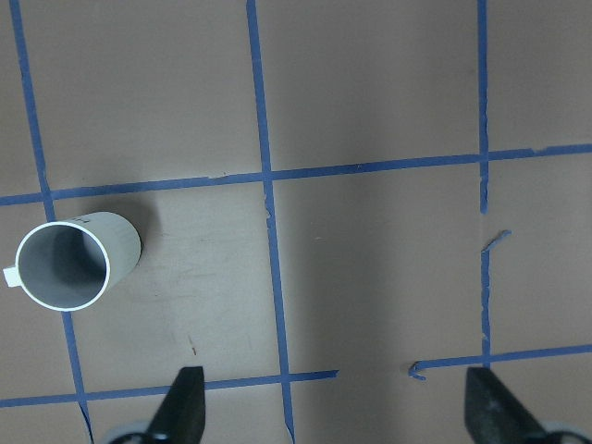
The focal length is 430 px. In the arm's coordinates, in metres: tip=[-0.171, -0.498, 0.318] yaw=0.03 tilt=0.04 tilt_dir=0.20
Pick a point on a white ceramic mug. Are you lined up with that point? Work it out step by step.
White ceramic mug: pixel (70, 259)
Where the gripper would land: (301, 244)
Offset right in the image ≈ -0.246 m
Offset up in the image ≈ -0.007 m
Image right, in the arm's axes = (cos(yaw), sin(yaw)) = (cos(0.03), sin(0.03)) = (1.000, 0.030)
Image up, in the arm's axes = (-sin(yaw), cos(yaw)) = (-0.030, 1.000)
Move = offset right · image right + offset up · image up = -0.246 · (1.000, 0.030) + (-0.007) · (-0.030, 1.000) = (-0.246, -0.014) m
New position = tip + move = (-0.171, -0.498) + (-0.246, -0.014) = (-0.417, -0.512) m
Length of the move = √((-0.246)² + (-0.014)²) = 0.246 m
Lined up (within 0.02 m)? 0.246 ≥ 0.02, so no
